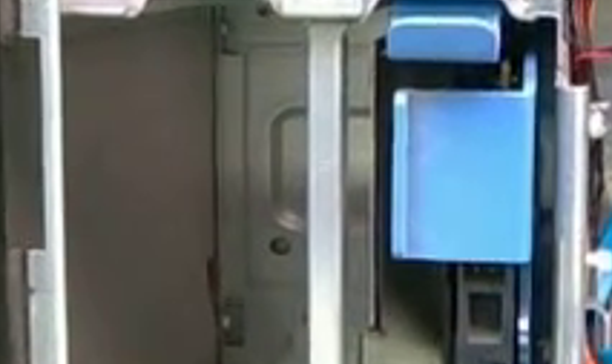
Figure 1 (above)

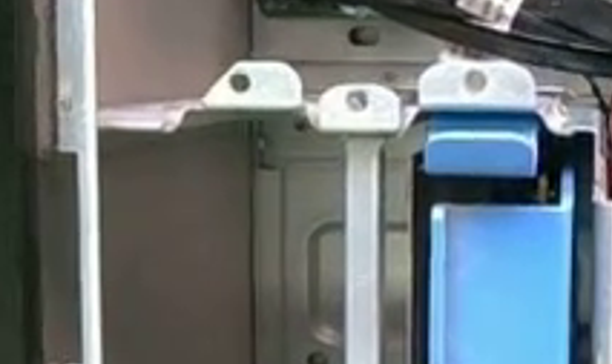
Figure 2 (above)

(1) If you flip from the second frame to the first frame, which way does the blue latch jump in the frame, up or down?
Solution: up
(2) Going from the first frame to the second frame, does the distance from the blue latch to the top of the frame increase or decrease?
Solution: increase
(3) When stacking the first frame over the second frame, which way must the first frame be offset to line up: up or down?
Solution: down
